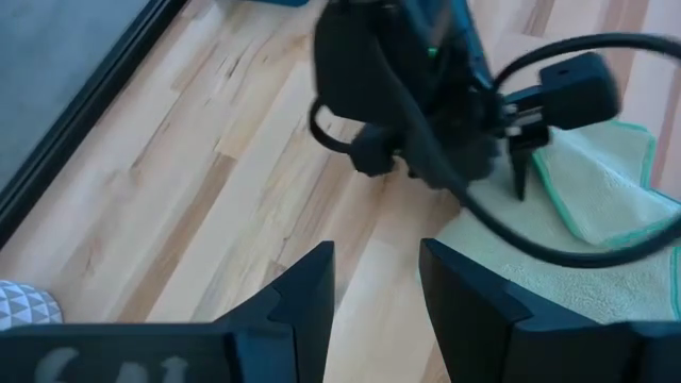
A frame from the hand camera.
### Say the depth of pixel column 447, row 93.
The camera is 216mm from pixel column 447, row 93.

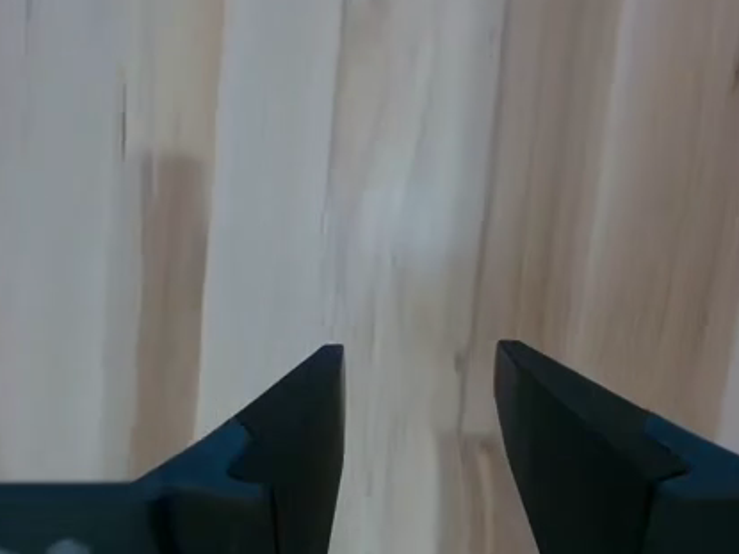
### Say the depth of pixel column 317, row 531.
The camera is 80mm from pixel column 317, row 531.

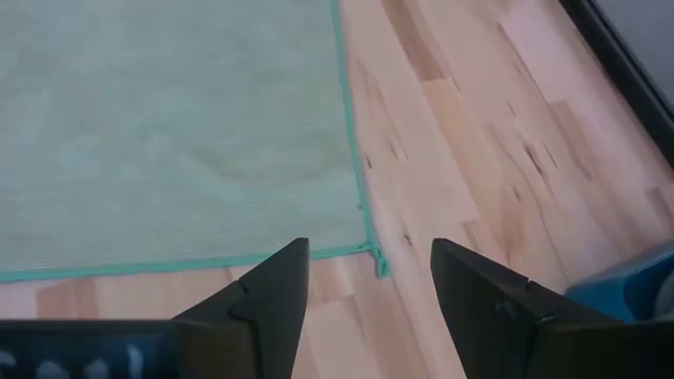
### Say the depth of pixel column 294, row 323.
The camera is 84mm from pixel column 294, row 323.

